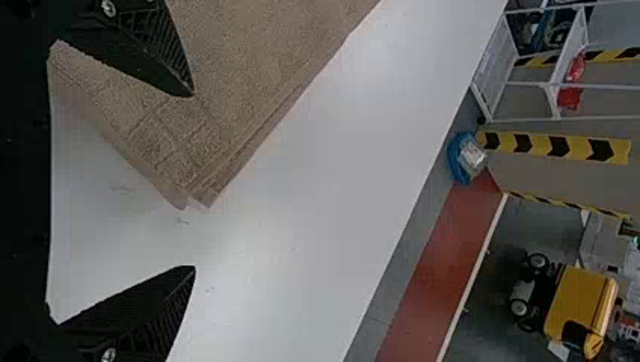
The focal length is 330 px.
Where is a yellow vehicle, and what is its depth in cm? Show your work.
Location: (568, 294)
Opposite edges: (551, 340), (572, 268)
Apparent size = √((572 − 551)² + (340 − 268)²) = 75 px
Actual size ≈ 72.7 cm
Distance from the camera = focal length × actual size / apparent size = 330 × 72.7 / 75 = 319.9 cm
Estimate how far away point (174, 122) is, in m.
0.234
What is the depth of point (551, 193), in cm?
231.3
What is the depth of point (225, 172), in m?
0.262
